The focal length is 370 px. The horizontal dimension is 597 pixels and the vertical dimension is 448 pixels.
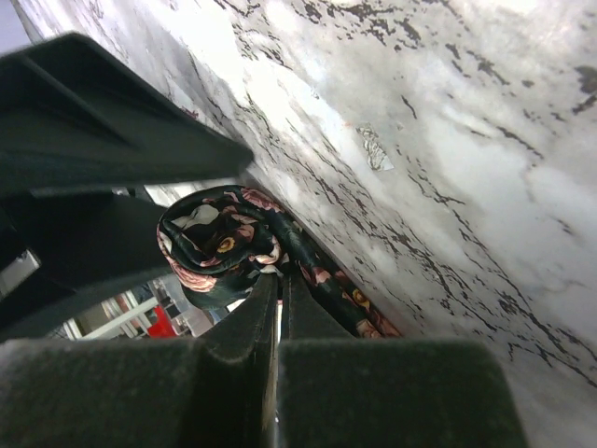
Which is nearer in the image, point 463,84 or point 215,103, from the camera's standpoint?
point 463,84

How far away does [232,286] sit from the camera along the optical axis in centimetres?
13.0

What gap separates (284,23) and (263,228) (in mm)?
68

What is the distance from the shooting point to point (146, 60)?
182 millimetres

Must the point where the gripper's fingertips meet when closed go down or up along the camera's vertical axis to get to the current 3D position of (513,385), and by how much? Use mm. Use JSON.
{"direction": "down", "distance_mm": 17}

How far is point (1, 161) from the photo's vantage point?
0.11m

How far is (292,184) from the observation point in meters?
0.12

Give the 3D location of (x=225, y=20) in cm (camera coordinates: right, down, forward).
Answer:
(-2.2, -6.0, 10.6)

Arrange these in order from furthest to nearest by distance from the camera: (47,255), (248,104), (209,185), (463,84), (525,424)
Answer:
(209,185) > (47,255) > (248,104) > (525,424) > (463,84)

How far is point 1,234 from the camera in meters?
0.16

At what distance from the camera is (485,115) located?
58 mm

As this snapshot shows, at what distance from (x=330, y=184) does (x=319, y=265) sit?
0.03 metres

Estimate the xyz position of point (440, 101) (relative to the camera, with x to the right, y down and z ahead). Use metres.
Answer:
(0.024, -0.022, 0.063)

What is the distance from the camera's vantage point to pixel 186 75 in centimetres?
15.0

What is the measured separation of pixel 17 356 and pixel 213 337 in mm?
49

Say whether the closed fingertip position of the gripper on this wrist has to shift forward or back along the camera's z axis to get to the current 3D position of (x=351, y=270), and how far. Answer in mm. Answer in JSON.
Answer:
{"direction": "back", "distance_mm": 31}

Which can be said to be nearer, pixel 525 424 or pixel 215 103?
pixel 525 424

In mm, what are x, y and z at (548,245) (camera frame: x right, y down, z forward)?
(41, 3, 61)

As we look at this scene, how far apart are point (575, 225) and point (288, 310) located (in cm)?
6.6

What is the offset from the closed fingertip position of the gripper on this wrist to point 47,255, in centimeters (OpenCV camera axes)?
(-10.7, -0.7, 1.2)

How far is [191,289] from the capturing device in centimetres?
13.3

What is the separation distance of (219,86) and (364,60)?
0.07 metres

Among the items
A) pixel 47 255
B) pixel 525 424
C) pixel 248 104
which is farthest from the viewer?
pixel 47 255

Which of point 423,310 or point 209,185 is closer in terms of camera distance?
point 423,310

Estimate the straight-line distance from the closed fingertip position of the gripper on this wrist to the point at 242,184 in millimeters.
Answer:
43

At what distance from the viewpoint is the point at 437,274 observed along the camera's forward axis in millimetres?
86

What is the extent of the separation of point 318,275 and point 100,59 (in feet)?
0.38
